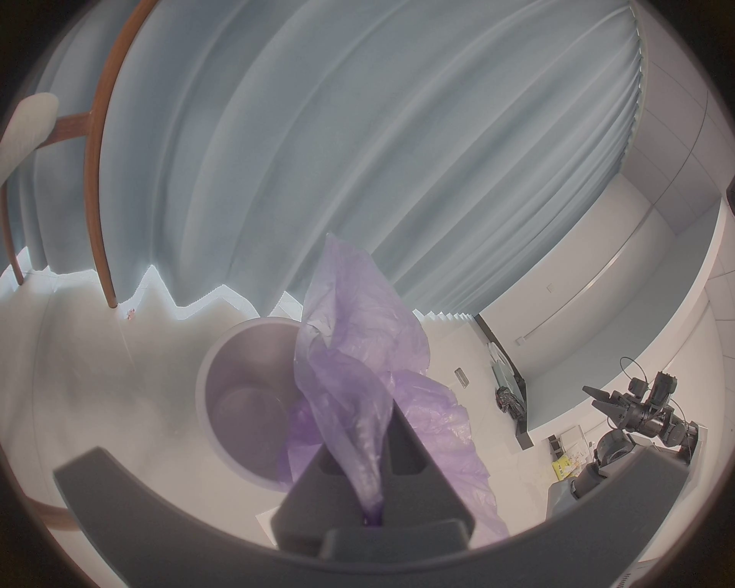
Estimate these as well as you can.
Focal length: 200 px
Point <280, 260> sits 40.9 centimetres from the camera.
